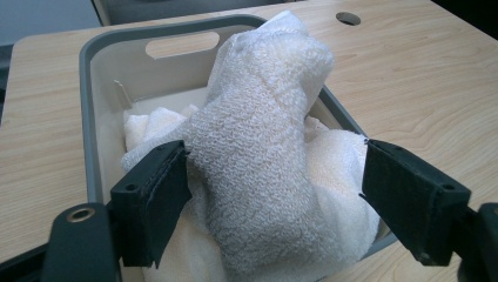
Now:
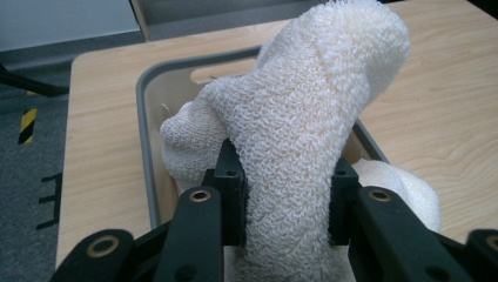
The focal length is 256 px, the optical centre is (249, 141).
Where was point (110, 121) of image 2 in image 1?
[57, 104]
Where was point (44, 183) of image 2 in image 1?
out of view
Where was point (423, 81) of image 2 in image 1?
[386, 62]
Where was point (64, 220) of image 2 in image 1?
out of view
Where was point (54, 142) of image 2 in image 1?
hidden
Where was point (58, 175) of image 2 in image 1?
hidden
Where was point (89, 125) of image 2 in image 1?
[32, 108]
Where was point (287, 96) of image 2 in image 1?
moved
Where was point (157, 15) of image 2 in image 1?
[124, 19]
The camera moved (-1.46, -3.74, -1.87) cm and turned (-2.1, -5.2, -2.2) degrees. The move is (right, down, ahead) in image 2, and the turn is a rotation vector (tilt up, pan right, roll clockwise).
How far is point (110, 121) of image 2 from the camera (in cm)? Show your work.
Same point in image 1: (57, 104)
Lens distortion: small
With the camera's turn undone = (57, 104) rotated by (2.1, 5.2, 2.2) degrees = (92, 90)
Shift in y = 90 − 121 = -31 px
Pixels from centre = 90 − 141 = -51 px
Depth = (focal length × move down − pixels from centre × move ahead) ÷ shift = (256 × (-3.74) − (-51) × (-1.87)) ÷ (-31) = (-957.44 − 95.37) ÷ (-31) = -1052.81 ÷ (-31) = 34.0 cm
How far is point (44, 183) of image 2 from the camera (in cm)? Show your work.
Same point in image 1: out of view, so can't triangulate
Estimated depth ≈ 91.9 cm
